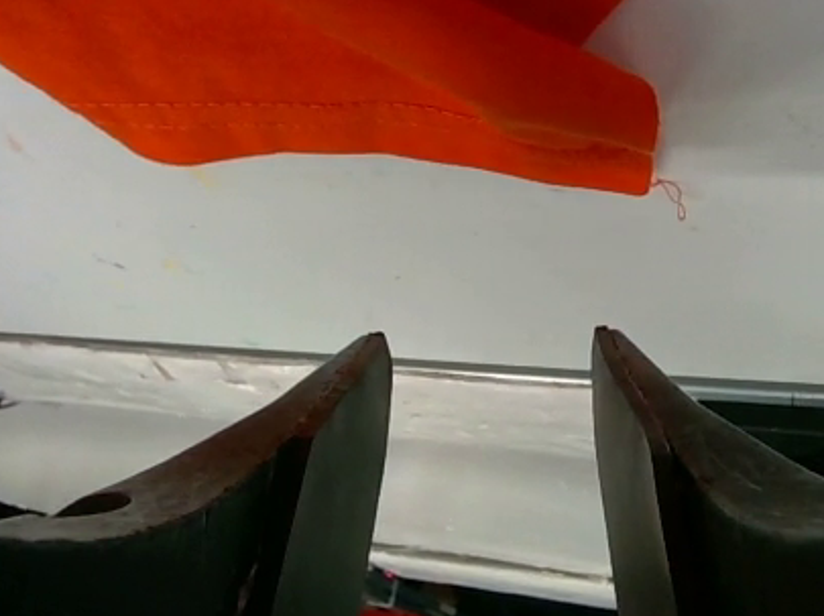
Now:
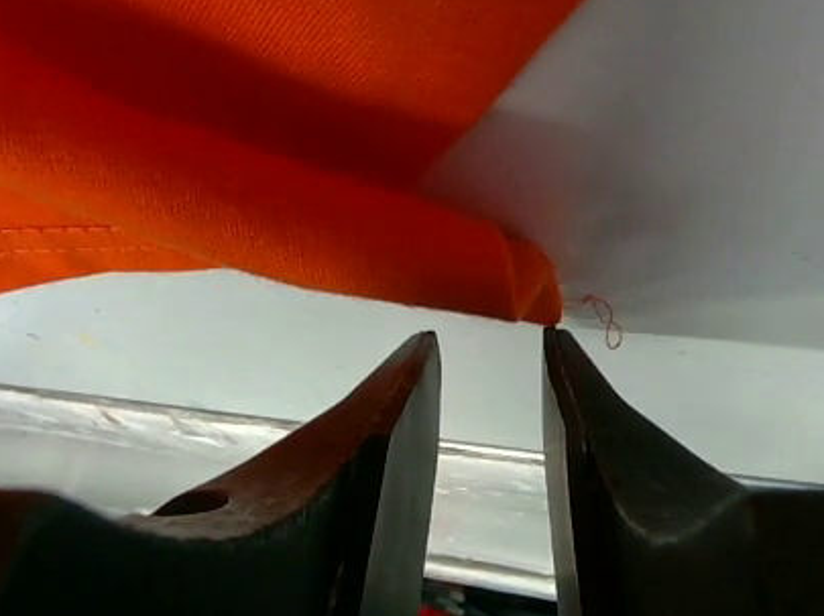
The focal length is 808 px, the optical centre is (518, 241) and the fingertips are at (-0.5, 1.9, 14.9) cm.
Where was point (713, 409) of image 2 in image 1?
[733, 297]
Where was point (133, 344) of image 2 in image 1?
[212, 268]
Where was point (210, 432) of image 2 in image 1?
[255, 377]
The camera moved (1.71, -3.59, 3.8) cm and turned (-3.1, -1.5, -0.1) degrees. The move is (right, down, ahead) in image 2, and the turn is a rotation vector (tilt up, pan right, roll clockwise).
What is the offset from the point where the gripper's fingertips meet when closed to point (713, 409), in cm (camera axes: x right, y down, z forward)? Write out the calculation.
Match in image 1: (733, 297)
Lens distortion: small
With the camera's turn undone = (733, 297) rotated by (3.1, 1.5, 0.1) degrees = (755, 254)
Disparity in y = 254 - 409 = -155 px
Pixels from centre = 254 - 241 = 13 px
Depth = (focal length · move down - pixels from centre · move ahead) / disparity = (808 · (-3.59) - 13 · 3.8) / (-155) = (-2900.72 - 49.4) / (-155) = -2950.12 / (-155) = 19.0 cm
Right of the camera = (x - centre x) · depth / focal length = (713 - 518) · 19.0 / 808 = 4.6 cm
Down from the camera = (y - centre y) · depth / focal length = (409 - 241) · 19.0 / 808 = 4.0 cm
From the fingertips = (right, down, depth) - fingertips = (4.6, 4.0, 19.0) - (-0.5, 1.9, 14.9) = (5.1, 2.1, 4.1) cm
Between the fingers? no
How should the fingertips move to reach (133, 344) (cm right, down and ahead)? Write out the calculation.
Match in image 1: (212, 268)
Lens distortion: small
With the camera's turn undone = (212, 268) rotated by (3.1, 1.5, 0.1) degrees = (236, 224)
Disparity in y = 224 - 344 = -120 px
Pixels from centre = 224 - 241 = -17 px
Depth = (focal length · move down - pixels from centre · move ahead) / disparity = (808 · (-3.59) - (-17) · 3.8) / (-120) = (-2900.72 - (-64.6)) / (-120) = -2836.12 / (-120) = 23.6 cm
Right of the camera = (x - centre x) · depth / focal length = (133 - 518) · 23.6 / 808 = -11.2 cm
Down from the camera = (y - centre y) · depth / focal length = (344 - 241) · 23.6 / 808 = 3.0 cm
From the fingertips = (right, down, depth) - fingertips = (-11.2, 3.0, 23.6) - (-0.5, 1.9, 14.9) = (-10.7, 1.1, 8.7) cm
Between the fingers? no
